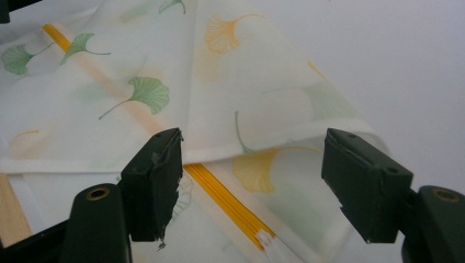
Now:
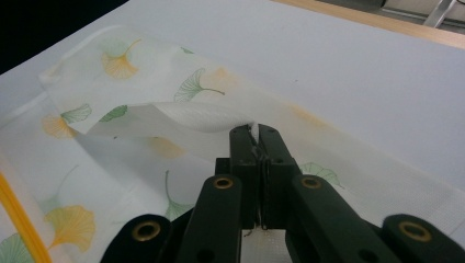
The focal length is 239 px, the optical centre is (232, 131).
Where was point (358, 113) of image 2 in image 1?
[384, 20]
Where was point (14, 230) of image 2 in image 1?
[92, 80]
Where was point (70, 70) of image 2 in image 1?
out of view
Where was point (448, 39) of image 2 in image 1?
out of view
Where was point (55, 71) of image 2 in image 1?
out of view
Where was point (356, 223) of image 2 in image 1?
on the gripper
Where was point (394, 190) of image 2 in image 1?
[413, 63]
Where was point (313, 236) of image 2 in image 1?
on the gripper
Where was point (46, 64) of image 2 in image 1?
out of view
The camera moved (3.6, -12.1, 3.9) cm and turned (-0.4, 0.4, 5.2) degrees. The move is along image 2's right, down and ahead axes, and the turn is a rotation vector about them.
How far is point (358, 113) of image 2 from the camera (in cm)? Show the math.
In image 1: (384, 20)
Lens distortion: small
Without the rotation = (384, 20) rotated by (0.4, -0.4, -5.2) degrees = (371, 5)
Disparity in y = 5 − 113 = -108 px
Pixels from centre = 5 − 131 = -126 px
Depth = (focal length × move down − pixels from centre × move ahead) ÷ disparity = (239 × (-12.1) − (-126) × 3.9) ÷ (-108) = (-2891.9 − (-491.4)) ÷ (-108) = -2400.5 ÷ (-108) = 22.2 cm
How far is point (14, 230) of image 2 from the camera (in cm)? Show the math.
In image 1: (92, 80)
Lens distortion: small
Without the rotation = (92, 80) rotated by (0.4, -0.4, -5.2) degrees = (85, 91)
Disparity in y = 91 − 230 = -139 px
Pixels from centre = 91 − 131 = -40 px
Depth = (focal length × move down − pixels from centre × move ahead) ÷ disparity = (239 × (-12.1) − (-40) × 3.9) ÷ (-139) = (-2891.9 − (-156)) ÷ (-139) = -2735.9 ÷ (-139) = 19.7 cm
